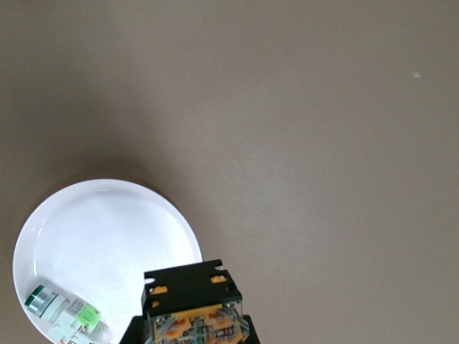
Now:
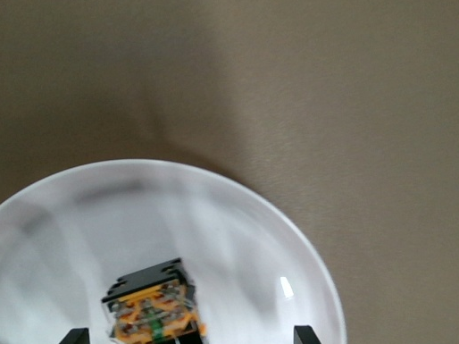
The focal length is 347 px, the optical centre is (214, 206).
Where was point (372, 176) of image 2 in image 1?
[205, 171]
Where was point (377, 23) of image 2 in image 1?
[192, 102]
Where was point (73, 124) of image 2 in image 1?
[63, 168]
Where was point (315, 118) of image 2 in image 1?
[172, 148]
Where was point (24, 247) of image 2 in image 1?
[48, 227]
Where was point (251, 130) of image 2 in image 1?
[144, 158]
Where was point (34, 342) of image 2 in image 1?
[58, 274]
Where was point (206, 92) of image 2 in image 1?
[120, 145]
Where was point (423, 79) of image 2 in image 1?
[219, 123]
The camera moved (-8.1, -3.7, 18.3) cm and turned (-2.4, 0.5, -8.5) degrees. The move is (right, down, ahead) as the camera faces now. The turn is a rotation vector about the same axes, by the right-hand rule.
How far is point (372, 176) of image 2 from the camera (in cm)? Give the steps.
In image 1: (205, 171)
Lens distortion: small
Corrected for the turn = (205, 171) rotated by (2.4, -0.5, 8.5) degrees = (208, 155)
Shift in x = 208 - 372 = -164 px
Pixels from centre = 208 - 214 = -6 px
Depth = (focal length · move right - pixels from centre · move ahead) / shift = (347 · (-8.1) - (-6) · 18.3) / (-164) = (-2810.7 - (-109.8)) / (-164) = -2700.9 / (-164) = 16.5 cm
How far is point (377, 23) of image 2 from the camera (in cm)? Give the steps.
In image 1: (192, 102)
Lens distortion: small
Corrected for the turn = (192, 102) rotated by (2.4, -0.5, 8.5) degrees = (206, 84)
Shift in x = 206 - 377 = -171 px
Pixels from centre = 206 - 214 = -8 px
Depth = (focal length · move right - pixels from centre · move ahead) / shift = (347 · (-8.1) - (-8) · 18.3) / (-171) = (-2810.7 - (-146.4)) / (-171) = -2664.3 / (-171) = 15.6 cm
